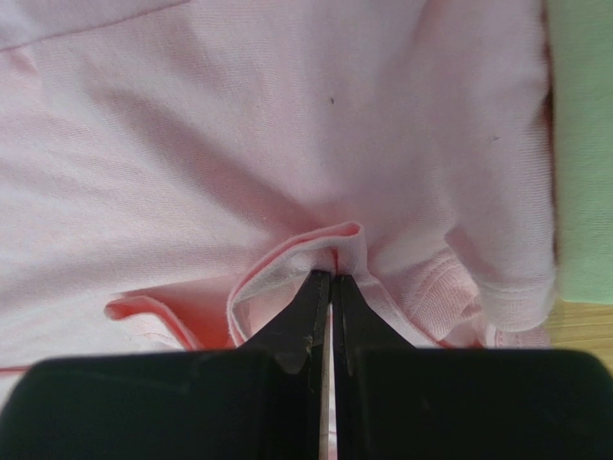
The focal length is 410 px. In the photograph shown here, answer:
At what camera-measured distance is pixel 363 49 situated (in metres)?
0.105

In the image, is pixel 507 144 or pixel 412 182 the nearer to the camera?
pixel 507 144

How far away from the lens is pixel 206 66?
0.116m

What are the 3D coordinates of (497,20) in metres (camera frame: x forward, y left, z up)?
(0.090, -0.044, 0.048)

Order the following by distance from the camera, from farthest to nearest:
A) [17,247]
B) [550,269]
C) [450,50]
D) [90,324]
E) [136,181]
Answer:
[90,324], [17,247], [136,181], [550,269], [450,50]

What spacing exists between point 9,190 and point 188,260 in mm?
69

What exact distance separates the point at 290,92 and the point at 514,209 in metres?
0.073

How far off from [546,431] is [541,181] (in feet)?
0.316

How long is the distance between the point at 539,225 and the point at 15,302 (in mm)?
223

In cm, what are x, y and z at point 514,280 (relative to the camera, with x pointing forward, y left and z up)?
(12.8, -6.7, -1.6)

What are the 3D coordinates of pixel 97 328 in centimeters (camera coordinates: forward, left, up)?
(20.3, 10.0, -4.7)

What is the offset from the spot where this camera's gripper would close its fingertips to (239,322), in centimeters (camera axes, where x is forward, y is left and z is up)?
(2.2, 3.7, -2.1)

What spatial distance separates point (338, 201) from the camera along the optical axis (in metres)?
0.136

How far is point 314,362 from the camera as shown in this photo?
70mm

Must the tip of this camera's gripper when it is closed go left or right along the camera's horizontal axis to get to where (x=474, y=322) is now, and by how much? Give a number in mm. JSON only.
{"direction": "right", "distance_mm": 54}

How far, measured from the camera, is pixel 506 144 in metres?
0.106

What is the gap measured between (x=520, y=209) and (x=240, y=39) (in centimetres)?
9.1

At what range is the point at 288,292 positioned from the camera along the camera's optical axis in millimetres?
159

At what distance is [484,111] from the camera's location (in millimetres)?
104

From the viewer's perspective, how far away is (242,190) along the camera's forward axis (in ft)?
0.460

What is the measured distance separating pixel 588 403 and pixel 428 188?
0.101 m

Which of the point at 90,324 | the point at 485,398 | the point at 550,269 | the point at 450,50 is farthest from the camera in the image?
the point at 90,324

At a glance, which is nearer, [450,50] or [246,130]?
[450,50]

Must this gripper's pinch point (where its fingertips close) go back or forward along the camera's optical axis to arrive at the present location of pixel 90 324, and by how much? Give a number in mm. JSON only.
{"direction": "forward", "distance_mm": 52}

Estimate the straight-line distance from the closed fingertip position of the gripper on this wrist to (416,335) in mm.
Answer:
43

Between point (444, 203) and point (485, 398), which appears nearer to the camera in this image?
point (485, 398)

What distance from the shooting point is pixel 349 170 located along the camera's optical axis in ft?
0.422
